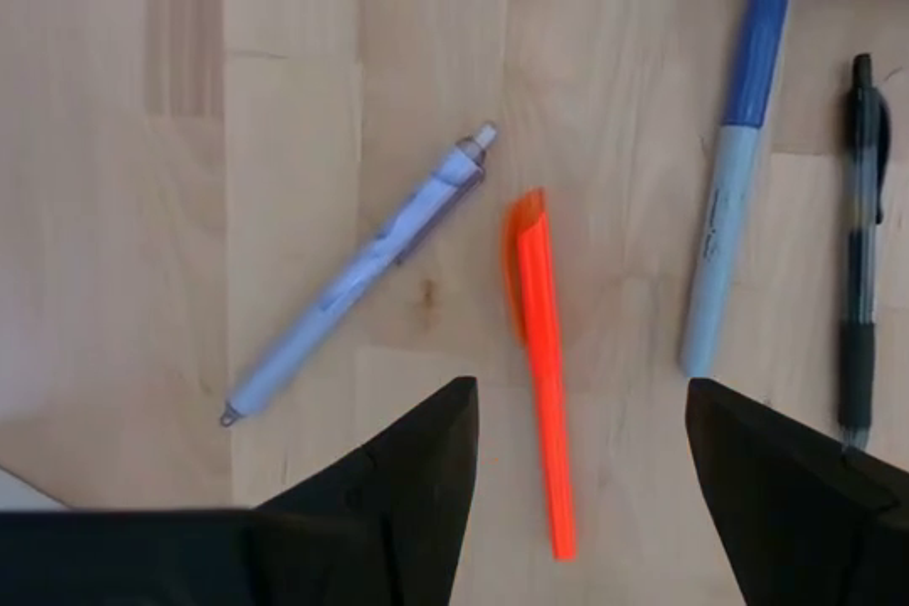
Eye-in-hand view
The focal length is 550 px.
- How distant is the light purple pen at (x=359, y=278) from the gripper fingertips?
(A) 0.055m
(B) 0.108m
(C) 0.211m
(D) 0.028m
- (B)
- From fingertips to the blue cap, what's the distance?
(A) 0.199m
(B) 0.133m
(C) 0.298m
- (B)
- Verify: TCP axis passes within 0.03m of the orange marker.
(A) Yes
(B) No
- (B)
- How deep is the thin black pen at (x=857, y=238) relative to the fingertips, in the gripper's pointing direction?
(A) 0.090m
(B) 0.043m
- (A)
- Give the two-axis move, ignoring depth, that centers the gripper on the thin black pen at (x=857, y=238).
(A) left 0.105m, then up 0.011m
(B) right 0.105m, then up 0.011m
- (B)
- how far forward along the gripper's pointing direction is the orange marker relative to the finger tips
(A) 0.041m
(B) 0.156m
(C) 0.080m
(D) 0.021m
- (C)
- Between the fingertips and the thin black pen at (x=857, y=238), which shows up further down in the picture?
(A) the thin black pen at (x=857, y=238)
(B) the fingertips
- (B)
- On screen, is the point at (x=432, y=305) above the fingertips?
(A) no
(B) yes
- (B)
